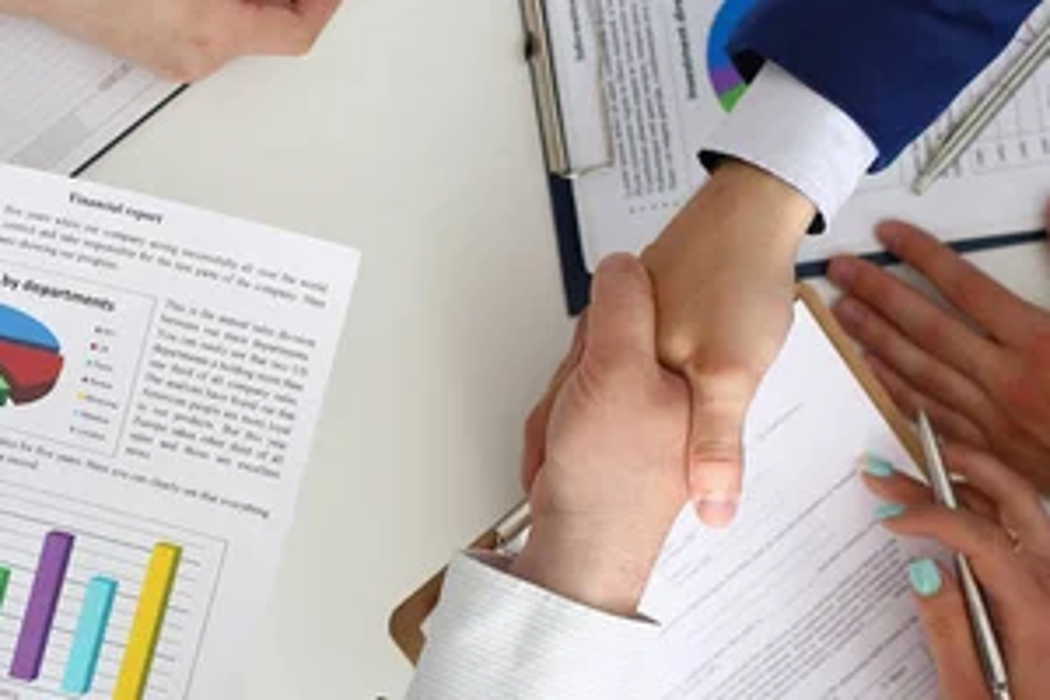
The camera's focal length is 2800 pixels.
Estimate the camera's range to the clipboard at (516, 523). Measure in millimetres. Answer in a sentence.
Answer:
The range from the camera to the clipboard at (516, 523) is 1276 millimetres.
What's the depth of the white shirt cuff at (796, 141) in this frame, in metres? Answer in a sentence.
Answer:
The distance between the lens and the white shirt cuff at (796, 141) is 1.238 metres.
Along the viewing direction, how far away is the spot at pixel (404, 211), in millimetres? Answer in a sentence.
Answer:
The camera is separated from the spot at pixel (404, 211) by 1298 millimetres.
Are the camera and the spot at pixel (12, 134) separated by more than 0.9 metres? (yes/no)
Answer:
Yes
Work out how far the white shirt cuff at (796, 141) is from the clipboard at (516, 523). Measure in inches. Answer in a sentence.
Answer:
The 3D distance between the white shirt cuff at (796, 141) and the clipboard at (516, 523) comes to 8.3 inches.
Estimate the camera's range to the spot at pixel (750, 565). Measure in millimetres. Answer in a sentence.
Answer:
Relative to the camera, the spot at pixel (750, 565) sits at a depth of 1280 millimetres.
